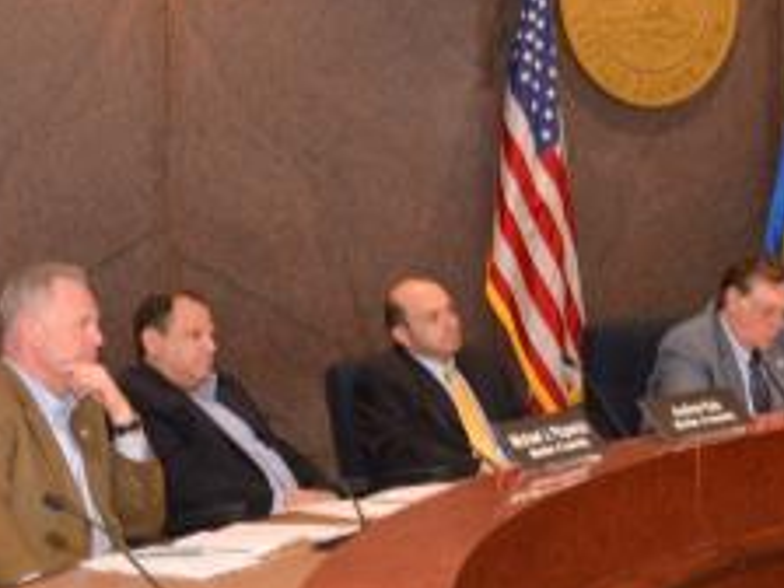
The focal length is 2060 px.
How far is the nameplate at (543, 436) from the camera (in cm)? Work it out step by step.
Opposite edges: (502, 449), (595, 430)
Physical span ≈ 17.5 cm
Span in the image = √((595 − 502)² + (449 − 430)²) = 95 px
Distance = focal length × physical span ÷ span in the image = 2060 × 17.5 ÷ 95 = 379.5 cm
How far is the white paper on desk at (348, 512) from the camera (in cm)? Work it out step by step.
Opposite edges: (294, 508), (395, 513)
Physical span ≈ 18.7 cm
Span in the image = √((395 − 294)² + (513 − 508)²) = 101 px
Distance = focal length × physical span ÷ span in the image = 2060 × 18.7 ÷ 101 = 381.4 cm
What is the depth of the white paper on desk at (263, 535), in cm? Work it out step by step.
Opposite edges: (181, 537), (341, 537)
Physical span ≈ 27.0 cm
Span in the image = 341 − 181 = 160 px
Distance = focal length × physical span ÷ span in the image = 2060 × 27.0 ÷ 160 = 347.6 cm
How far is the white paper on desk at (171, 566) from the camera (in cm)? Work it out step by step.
Opposite edges: (82, 567), (261, 562)
Physical span ≈ 27.7 cm
Span in the image = √((261 − 82)² + (567 − 562)²) = 179 px
Distance = focal length × physical span ÷ span in the image = 2060 × 27.7 ÷ 179 = 318.8 cm
